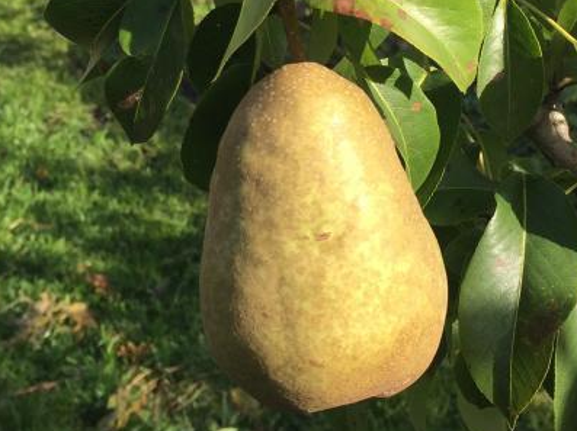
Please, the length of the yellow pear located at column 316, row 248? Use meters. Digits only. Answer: 0.108
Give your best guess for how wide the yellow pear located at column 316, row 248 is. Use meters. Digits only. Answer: 0.073
